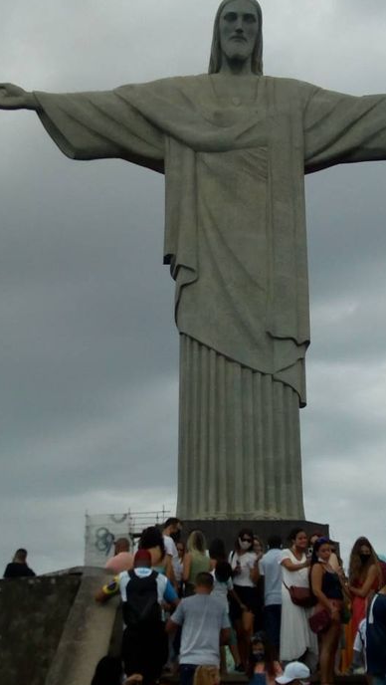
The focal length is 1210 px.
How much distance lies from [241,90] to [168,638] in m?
8.31

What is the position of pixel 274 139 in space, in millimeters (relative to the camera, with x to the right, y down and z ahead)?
(990, -2472, 14774)

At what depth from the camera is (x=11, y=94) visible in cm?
1456

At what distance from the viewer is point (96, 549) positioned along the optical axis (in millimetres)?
16578

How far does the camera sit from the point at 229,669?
10.4 metres

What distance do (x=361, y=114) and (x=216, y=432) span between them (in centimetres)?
444

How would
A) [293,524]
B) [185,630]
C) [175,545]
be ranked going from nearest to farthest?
[185,630] → [175,545] → [293,524]

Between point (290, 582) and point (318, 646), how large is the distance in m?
0.54

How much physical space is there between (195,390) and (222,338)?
689 mm

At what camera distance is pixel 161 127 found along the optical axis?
14.8 metres

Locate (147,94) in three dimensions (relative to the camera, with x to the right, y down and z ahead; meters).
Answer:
(-0.56, -3.07, 15.00)

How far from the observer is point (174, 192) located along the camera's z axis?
14.6 meters

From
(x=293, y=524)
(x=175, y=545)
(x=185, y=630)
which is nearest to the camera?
(x=185, y=630)

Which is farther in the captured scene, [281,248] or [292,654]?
[281,248]

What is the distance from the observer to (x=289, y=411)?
14.0m

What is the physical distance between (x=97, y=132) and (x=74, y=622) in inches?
285

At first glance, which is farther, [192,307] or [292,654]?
[192,307]

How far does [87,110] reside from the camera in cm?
1486

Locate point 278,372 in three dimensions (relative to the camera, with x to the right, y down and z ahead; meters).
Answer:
(0.98, 0.35, 13.98)

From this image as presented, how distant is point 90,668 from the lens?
8.89 m

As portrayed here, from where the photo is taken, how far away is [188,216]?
47.3ft

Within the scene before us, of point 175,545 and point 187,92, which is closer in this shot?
point 175,545

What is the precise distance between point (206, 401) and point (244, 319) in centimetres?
107
